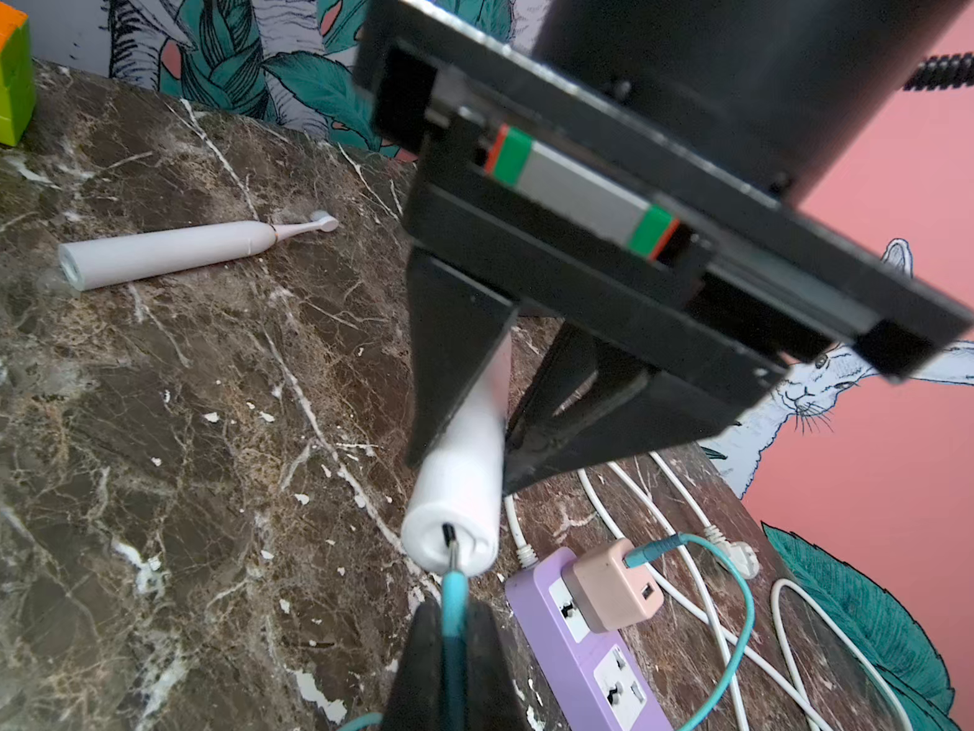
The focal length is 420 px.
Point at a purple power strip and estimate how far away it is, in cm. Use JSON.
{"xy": [599, 658], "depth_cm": 26.1}
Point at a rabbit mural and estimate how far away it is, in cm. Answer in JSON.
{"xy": [811, 386], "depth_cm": 52.5}
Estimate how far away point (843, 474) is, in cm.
51.4
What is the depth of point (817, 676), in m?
0.434
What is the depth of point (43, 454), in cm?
19.4
